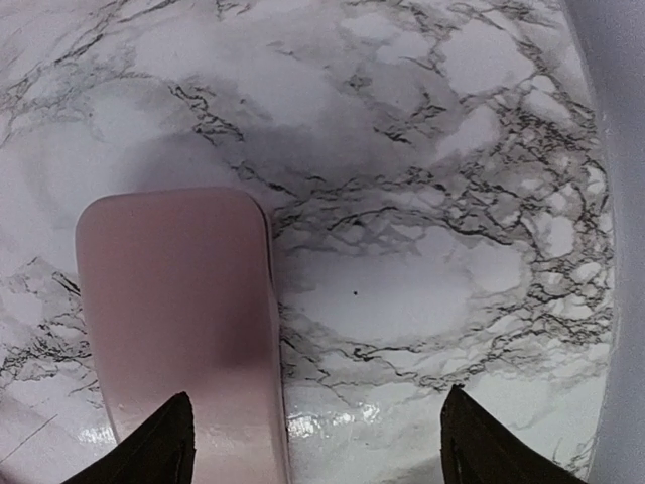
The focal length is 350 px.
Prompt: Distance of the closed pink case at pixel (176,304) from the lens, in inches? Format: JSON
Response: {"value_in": 4.2}

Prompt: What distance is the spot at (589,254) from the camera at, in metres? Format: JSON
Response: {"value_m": 0.152}

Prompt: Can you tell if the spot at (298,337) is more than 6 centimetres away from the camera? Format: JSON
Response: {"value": true}

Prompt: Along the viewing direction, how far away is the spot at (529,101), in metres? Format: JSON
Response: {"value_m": 0.145}

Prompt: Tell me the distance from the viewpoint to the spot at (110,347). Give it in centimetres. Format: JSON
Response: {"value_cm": 10.4}

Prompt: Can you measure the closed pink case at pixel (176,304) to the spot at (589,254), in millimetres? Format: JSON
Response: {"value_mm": 203}

